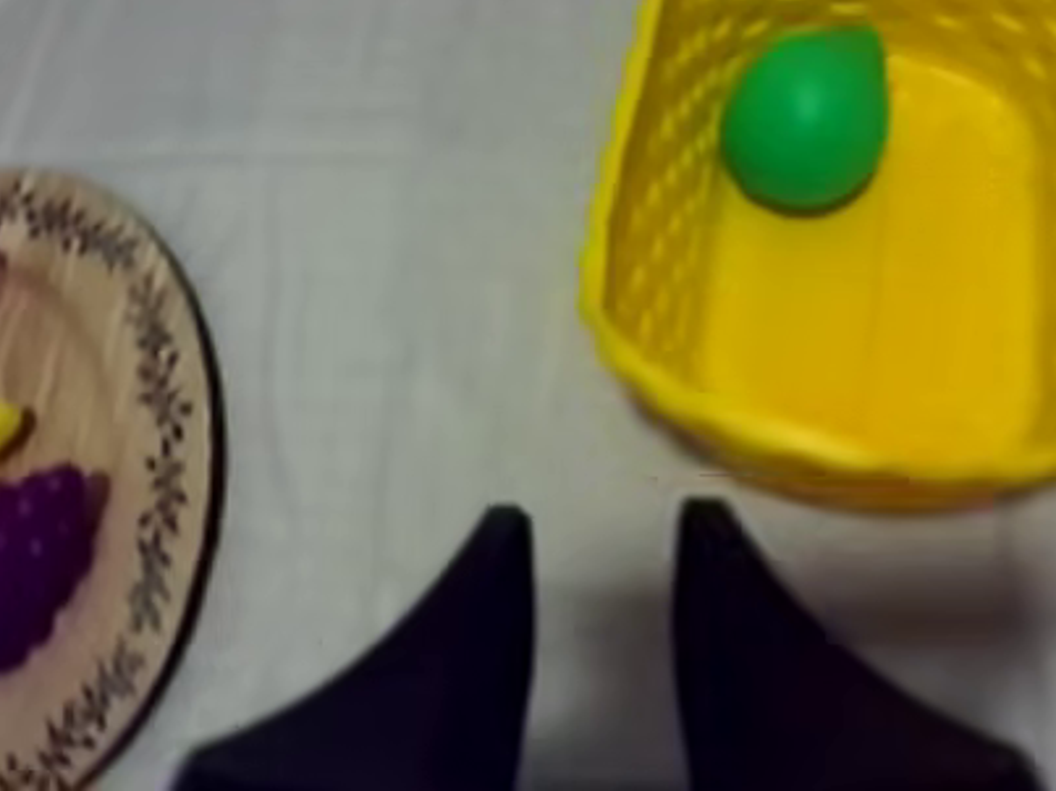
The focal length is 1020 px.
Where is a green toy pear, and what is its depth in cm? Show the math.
Position in the image: (803, 119)
Edge pixels: (804, 32), (804, 216)
Apparent span = 216 - 32 = 184 px
Physical span ~ 6.9 cm
Depth = focal length * physical span / apparent span = 1020 * 6.9 / 184 = 38.2 cm
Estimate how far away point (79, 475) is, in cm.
34.0
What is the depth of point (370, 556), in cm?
35.1
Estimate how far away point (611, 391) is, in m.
0.369
